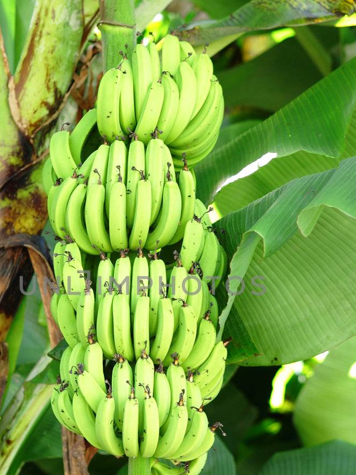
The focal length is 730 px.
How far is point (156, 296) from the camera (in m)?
1.013
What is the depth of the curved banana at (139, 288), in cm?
101.7
